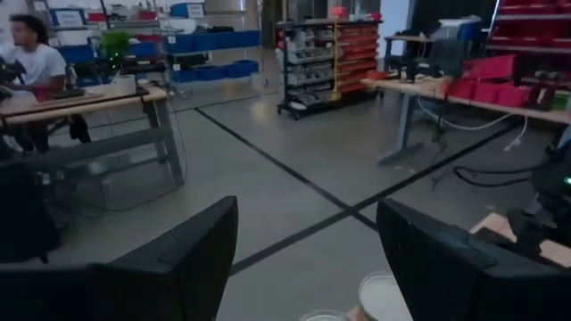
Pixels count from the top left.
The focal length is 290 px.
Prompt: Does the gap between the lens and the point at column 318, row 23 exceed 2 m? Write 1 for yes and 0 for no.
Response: 1

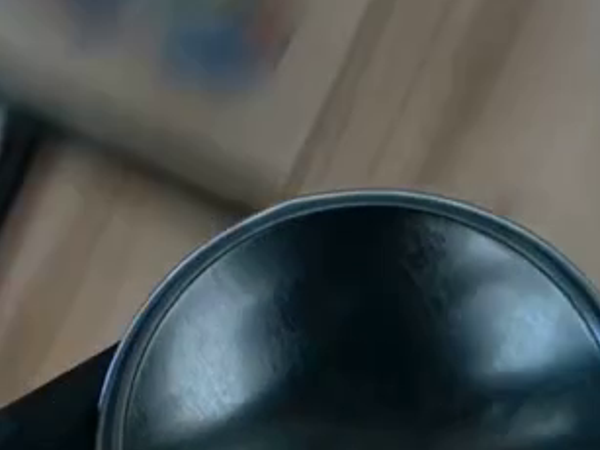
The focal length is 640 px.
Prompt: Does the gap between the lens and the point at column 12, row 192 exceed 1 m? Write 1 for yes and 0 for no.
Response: 0

